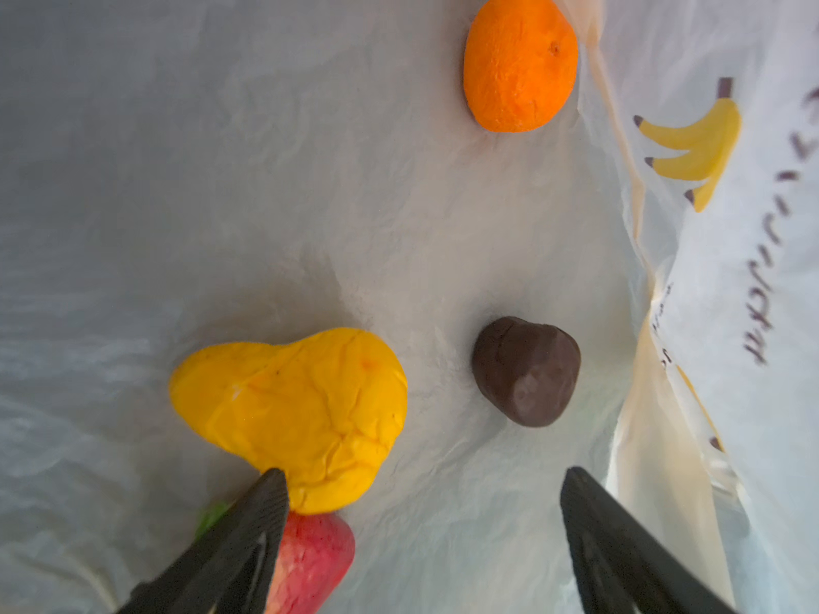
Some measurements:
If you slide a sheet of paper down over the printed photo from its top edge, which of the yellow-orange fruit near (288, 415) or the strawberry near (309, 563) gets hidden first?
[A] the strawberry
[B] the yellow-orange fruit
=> B
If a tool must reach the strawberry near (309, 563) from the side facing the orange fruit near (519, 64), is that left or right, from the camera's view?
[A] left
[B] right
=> B
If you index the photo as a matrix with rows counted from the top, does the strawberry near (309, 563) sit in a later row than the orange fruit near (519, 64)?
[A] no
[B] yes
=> B
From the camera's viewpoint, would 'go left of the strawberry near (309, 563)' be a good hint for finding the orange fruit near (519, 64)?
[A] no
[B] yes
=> A
